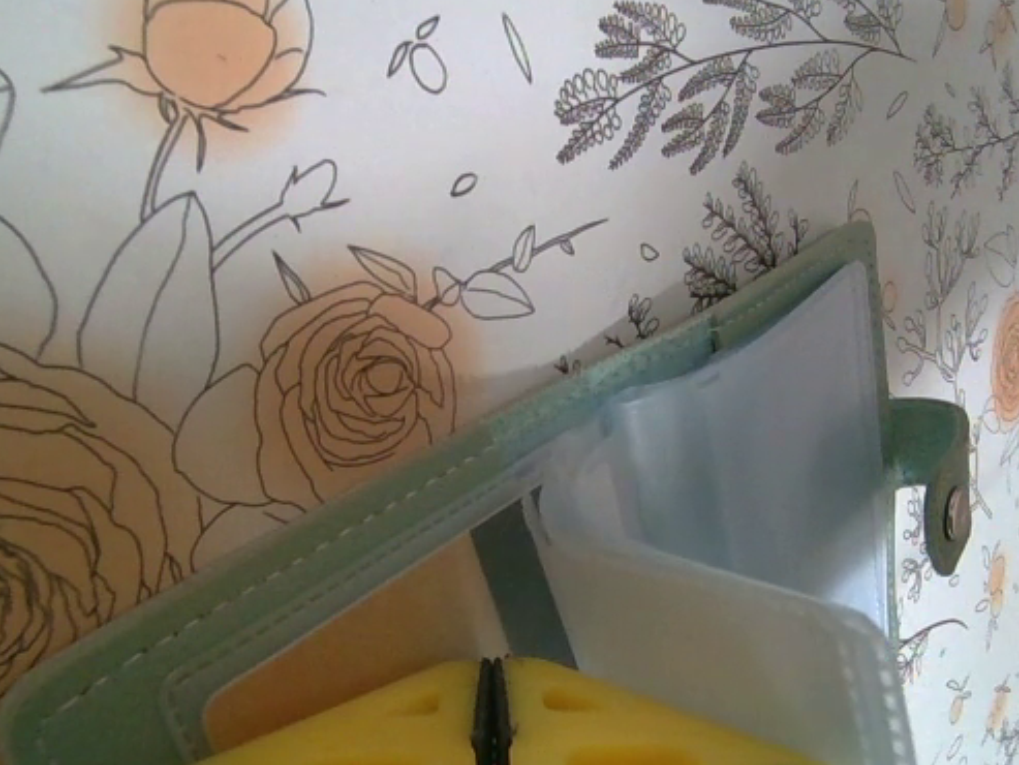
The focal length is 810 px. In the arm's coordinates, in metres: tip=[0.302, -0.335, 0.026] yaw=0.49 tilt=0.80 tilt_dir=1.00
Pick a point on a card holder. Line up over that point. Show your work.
Card holder: pixel (110, 716)
Going straight down, the gripper lands at: (452, 672)
Error right in the image ≈ -0.040 m
Error up in the image ≈ 0.008 m, after correcting for the viewing angle (in raw pixels, the point is below the landing spot)
Image right, in the arm's axes = (cos(yaw), sin(yaw)) = (cos(0.49), sin(0.49)) = (0.882, 0.471)
Image up, in the arm's axes = (-sin(yaw), cos(yaw)) = (-0.471, 0.882)
Move = error right × image right + error up × image up = -0.040 × (0.882, 0.471) + 0.008 × (-0.471, 0.882) = (-0.039, -0.012) m
Goal = tip + move = (0.302, -0.335) + (-0.039, -0.012) = (0.263, -0.347) m
Length of the move = √((-0.039)² + (-0.012)²) = 0.041 m
Lined up already (within 0.02 m)? 0.041 ≥ 0.02, so no
